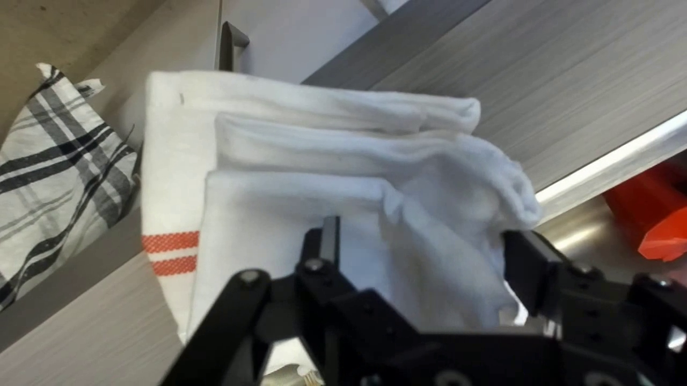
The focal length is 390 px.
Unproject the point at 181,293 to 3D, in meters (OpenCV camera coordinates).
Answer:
(-0.074, 0.046, 0.181)

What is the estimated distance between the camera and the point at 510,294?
0.147 m

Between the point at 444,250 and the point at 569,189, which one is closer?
the point at 444,250

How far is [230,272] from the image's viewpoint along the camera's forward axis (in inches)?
6.43

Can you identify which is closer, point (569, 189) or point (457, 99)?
point (457, 99)

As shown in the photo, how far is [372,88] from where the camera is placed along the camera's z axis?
15.0 centimetres

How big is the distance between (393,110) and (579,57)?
3.18 inches

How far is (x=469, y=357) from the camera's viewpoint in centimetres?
8.8

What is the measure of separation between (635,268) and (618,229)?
5.1 centimetres

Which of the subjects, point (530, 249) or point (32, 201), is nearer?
point (530, 249)

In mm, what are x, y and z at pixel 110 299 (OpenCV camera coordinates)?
(-119, 54, 202)

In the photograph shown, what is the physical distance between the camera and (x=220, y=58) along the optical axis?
31.0 centimetres

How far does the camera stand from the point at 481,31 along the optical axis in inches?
5.63

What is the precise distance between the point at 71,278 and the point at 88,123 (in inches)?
10.74

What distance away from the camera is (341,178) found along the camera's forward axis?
0.155 meters

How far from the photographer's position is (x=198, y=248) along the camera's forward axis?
0.526 feet

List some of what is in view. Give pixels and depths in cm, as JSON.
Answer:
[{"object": "sink", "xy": [618, 158], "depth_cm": 20.3}, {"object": "tea towel", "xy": [343, 187], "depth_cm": 15.4}]
